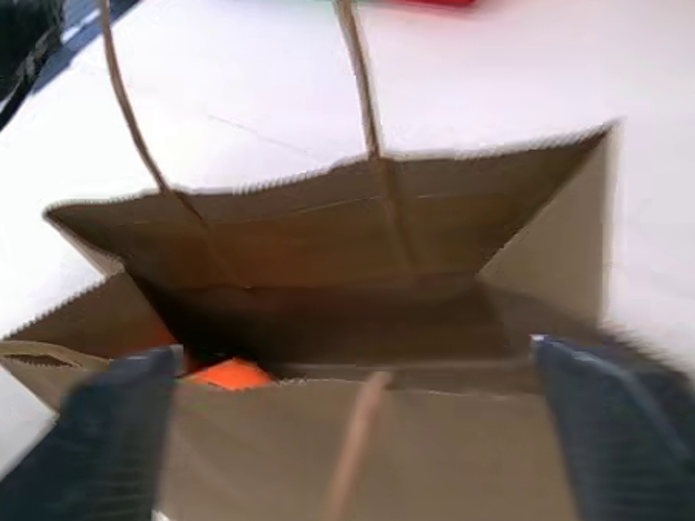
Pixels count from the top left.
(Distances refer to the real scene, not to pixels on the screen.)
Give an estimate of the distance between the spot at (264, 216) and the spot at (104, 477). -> 6.7 inches
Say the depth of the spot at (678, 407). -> 2.9 inches
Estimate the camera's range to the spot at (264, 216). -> 9.1 inches
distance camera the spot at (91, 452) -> 2.6 inches
